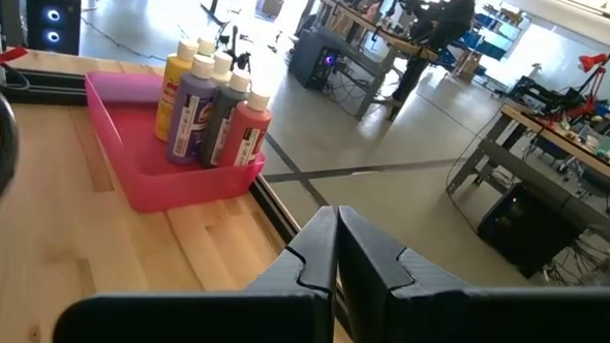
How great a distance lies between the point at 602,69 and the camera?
2126mm

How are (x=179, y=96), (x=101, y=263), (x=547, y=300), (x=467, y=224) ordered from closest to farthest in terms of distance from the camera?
(x=547, y=300) < (x=101, y=263) < (x=179, y=96) < (x=467, y=224)

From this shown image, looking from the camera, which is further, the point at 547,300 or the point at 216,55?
the point at 216,55

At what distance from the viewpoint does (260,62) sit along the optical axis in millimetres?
3671

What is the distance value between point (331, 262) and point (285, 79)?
11.855 ft

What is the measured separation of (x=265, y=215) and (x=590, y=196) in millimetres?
3110

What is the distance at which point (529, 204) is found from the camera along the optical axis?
2169 mm

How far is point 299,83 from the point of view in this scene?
3.596 m

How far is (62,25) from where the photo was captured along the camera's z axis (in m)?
1.859

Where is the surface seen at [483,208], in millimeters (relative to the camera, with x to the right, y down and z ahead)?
(1494, 306, 2781)

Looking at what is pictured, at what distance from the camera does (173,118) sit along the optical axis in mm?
482

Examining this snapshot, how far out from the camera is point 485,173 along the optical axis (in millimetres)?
2750

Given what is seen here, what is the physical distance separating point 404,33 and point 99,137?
346.9cm

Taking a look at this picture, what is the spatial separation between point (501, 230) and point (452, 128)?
7.335 feet

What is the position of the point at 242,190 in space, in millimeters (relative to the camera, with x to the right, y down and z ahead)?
(-94, 28, 510)

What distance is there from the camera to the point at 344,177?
2.379 meters

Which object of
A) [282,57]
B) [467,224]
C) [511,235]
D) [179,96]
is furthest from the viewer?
[282,57]

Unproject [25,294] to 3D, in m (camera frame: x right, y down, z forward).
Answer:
(-0.247, 0.109, 0.301)

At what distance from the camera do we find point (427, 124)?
4.053m

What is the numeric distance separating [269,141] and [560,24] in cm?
447.0

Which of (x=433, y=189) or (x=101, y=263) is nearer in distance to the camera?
(x=101, y=263)

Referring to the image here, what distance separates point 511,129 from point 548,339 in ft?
10.045

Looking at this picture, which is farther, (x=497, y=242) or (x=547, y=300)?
(x=497, y=242)
